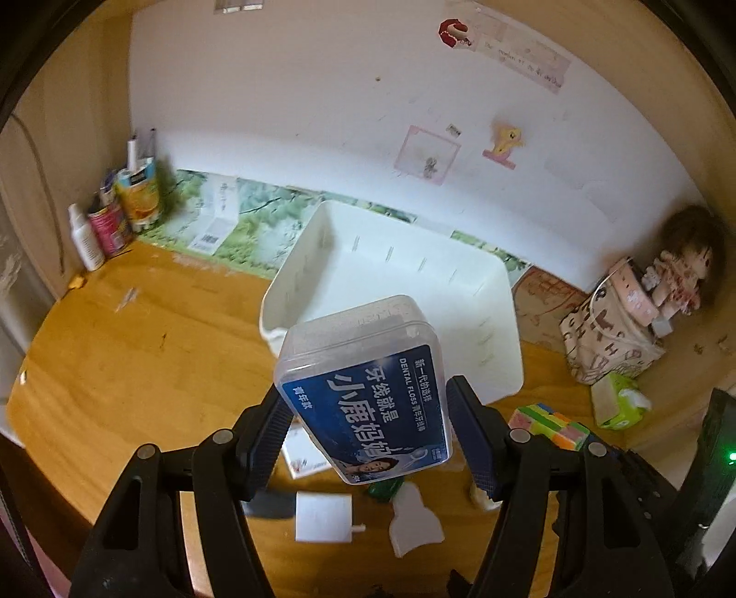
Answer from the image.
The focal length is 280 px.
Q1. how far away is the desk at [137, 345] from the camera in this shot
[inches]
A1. Maybe 11.2 inches.

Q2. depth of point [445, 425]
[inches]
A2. Depth: 4.2 inches.

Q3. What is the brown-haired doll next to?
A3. The doll is next to a light patterned bag at the right side of the desk.

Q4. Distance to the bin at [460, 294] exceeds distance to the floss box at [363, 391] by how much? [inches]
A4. Looks like 15.0 inches.

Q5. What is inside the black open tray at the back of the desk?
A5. The tray is white, not black, and looks empty.

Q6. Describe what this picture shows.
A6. A black gripper holds a clear plastic box with a blue label above a wooden desk with a white tray, bottles, a doll and other small items on it.

